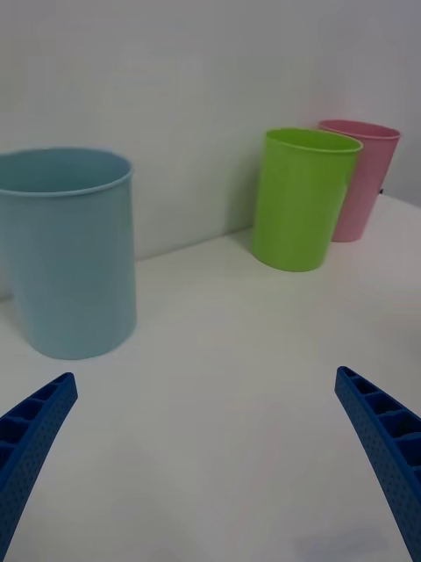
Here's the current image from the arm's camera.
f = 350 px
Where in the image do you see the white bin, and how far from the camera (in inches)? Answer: I can't find the white bin in this picture.
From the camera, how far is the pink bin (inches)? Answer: 27.0 inches.
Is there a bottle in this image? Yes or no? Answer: No.
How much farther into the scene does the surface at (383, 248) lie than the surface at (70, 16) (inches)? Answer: 13.4 inches.
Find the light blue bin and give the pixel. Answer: (70, 262)
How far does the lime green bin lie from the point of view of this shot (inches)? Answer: 22.4 inches.
